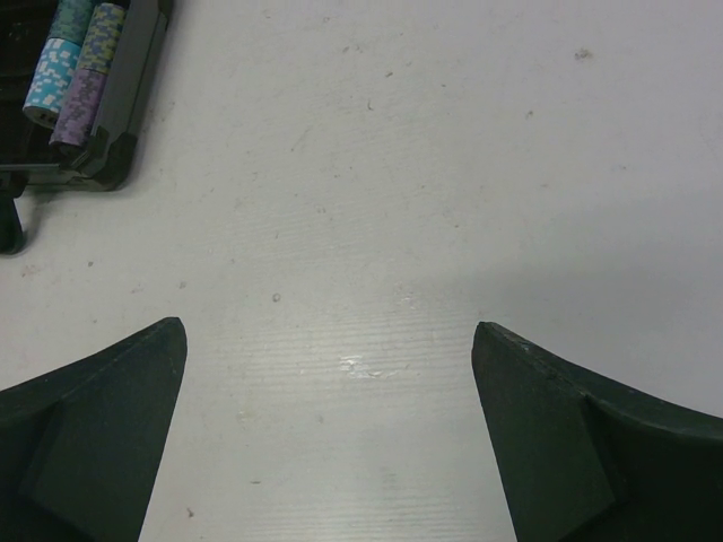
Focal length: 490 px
Which one is more in the foreground, pixel column 358, row 234 or pixel column 620, row 379? Answer in a sentence.
Answer: Pretty sure it's pixel column 620, row 379.
Which of pixel column 702, row 215 and pixel column 132, row 156 is at the greater distance from the camera? Answer in a sentence.
Answer: Pixel column 132, row 156 is deeper.
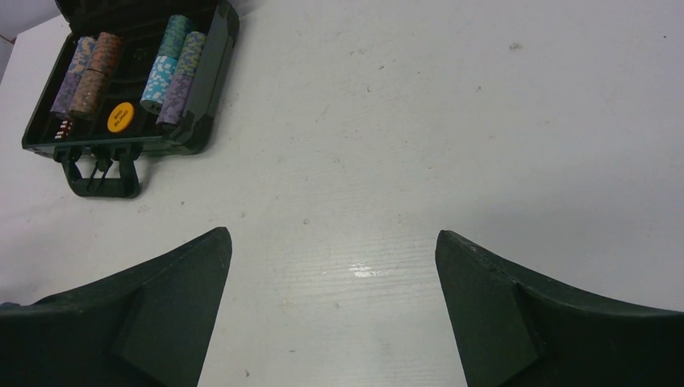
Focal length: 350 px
Which one is more in the foreground, pixel column 346, row 235 or pixel column 119, row 64? Answer in a sentence.
Answer: Pretty sure it's pixel column 346, row 235.
Which of pixel column 166, row 129 and pixel column 592, row 184 is at the greater distance from the camera? Answer in a sentence.
Answer: Pixel column 166, row 129 is deeper.
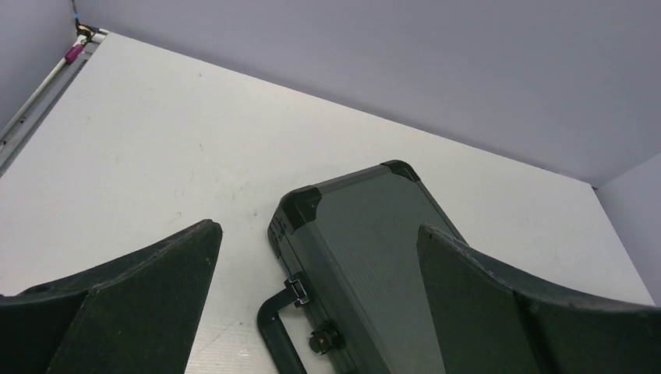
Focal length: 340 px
Which one is more in the foreground, pixel column 584, row 247 or pixel column 16, row 35? Answer in a sentence.
Answer: Pretty sure it's pixel column 16, row 35.
Which of pixel column 195, row 298 and pixel column 528, row 307 is at the greater distance from the camera? Answer in a sentence.
Answer: Pixel column 195, row 298 is deeper.
